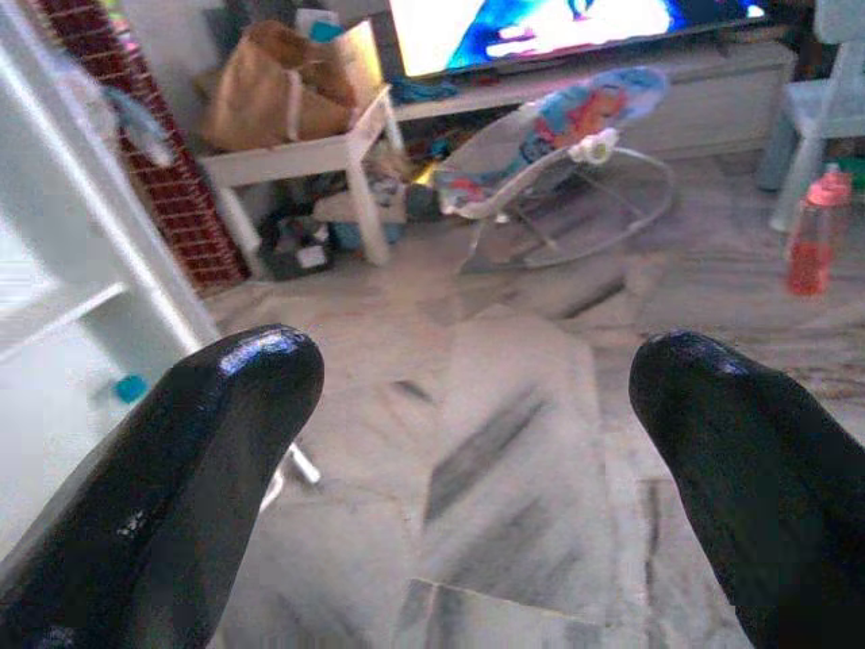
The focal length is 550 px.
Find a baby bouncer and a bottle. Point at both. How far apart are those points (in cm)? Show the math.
Baby bouncer: pixel (560, 135), depth ~ 163.9 cm
Bottle: pixel (818, 230), depth ~ 113.2 cm
Offset in the image plane ~ 56.8 cm
Depth offset = 163.9 - 113.2 = 50.7 cm
Straight-line distance = sqrt(offset in the image plane**2 + depth offset**2) = sqrt(56.8**2 + 50.7**2) = 76.1 cm
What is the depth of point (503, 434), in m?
1.104
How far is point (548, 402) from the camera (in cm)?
114.3
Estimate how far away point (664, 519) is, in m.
0.902
